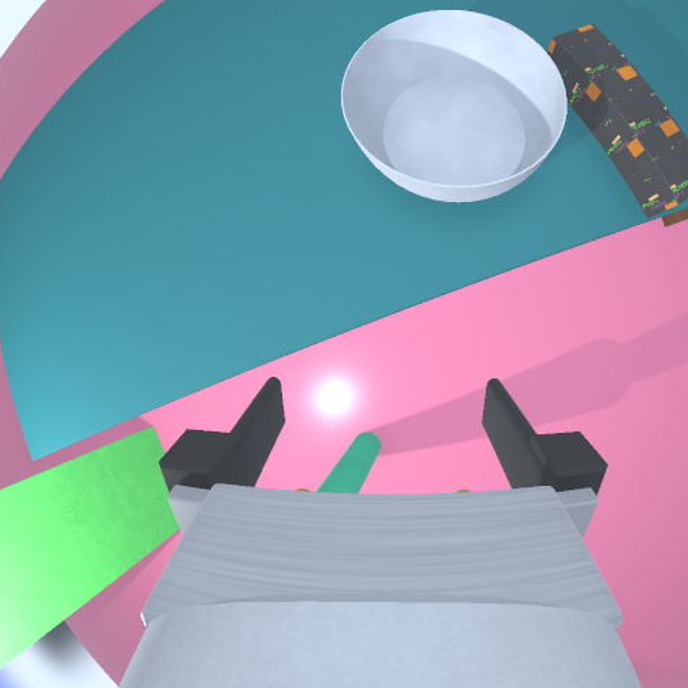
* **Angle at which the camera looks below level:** 73 degrees
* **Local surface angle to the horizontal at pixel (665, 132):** 0 degrees
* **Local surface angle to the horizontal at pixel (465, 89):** 0 degrees
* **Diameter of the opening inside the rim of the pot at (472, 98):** 0.195 m
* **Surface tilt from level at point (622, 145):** 90 degrees
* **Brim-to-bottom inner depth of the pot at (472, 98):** 0.094 m
